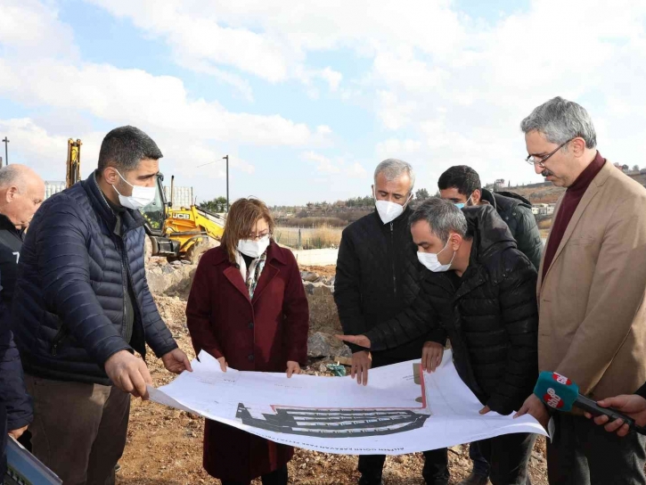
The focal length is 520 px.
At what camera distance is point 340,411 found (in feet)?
7.34

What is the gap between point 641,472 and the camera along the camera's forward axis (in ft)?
7.11

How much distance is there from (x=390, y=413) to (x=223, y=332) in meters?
1.19

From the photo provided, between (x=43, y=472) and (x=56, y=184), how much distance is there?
38.7m

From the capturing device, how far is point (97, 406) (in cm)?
249

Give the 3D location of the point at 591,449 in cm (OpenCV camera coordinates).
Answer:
(114, 88, 222)

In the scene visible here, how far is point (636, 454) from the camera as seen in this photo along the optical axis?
7.12 ft

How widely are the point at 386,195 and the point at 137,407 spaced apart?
12.1 feet

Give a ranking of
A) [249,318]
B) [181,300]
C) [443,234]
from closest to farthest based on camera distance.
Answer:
1. [443,234]
2. [249,318]
3. [181,300]

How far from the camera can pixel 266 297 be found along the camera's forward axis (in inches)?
120

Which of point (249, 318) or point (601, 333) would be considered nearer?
point (601, 333)

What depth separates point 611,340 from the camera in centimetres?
201

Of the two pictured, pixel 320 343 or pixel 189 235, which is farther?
pixel 189 235

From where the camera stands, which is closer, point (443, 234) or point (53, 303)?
point (53, 303)

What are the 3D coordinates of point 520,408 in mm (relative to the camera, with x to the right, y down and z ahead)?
(819, 688, 2154)

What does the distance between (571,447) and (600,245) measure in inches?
36.6

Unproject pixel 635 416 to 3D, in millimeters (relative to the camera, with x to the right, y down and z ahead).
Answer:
(1195, 666, 1989)

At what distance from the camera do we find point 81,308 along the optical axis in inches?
80.7

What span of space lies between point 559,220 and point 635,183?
0.35m

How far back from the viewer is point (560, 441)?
2364mm

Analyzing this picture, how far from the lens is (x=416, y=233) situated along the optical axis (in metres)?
2.57

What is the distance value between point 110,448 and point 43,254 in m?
1.22

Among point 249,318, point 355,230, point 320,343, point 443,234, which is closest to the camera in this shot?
point 443,234
